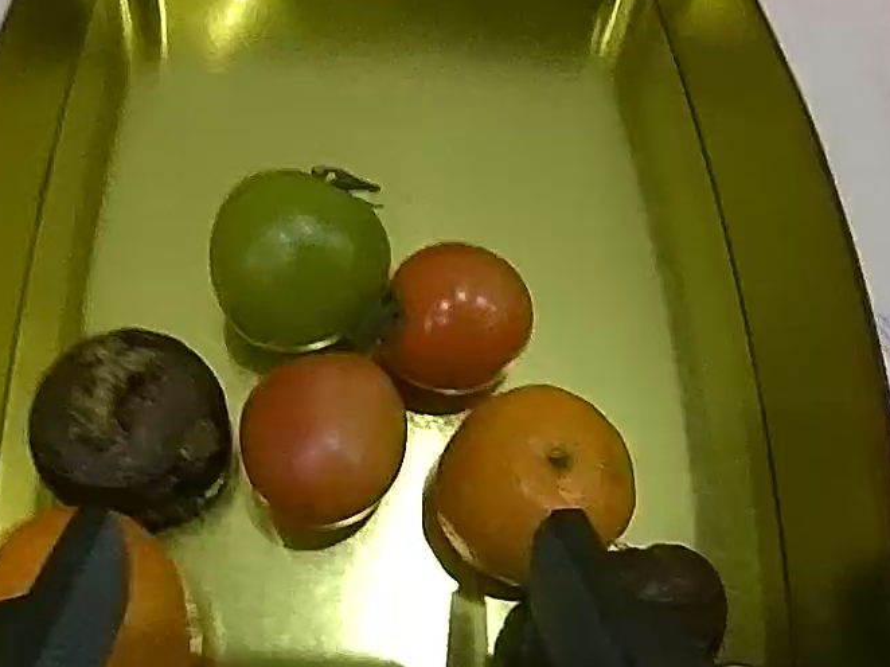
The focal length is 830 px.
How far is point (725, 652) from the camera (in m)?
0.153
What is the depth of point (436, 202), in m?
0.200
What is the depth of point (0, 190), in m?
0.166
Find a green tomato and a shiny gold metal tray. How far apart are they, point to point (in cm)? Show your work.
Green tomato: at (300, 253), depth ≈ 15.9 cm
Shiny gold metal tray: at (768, 98), depth ≈ 17.0 cm
Offset in the image plane ≈ 11.4 cm
Depth offset = 17.0 - 15.9 = 1.1 cm
Distance = √(offset in the image plane² + depth offset²) = √(11.4² + 1.1²) = 11.5 cm
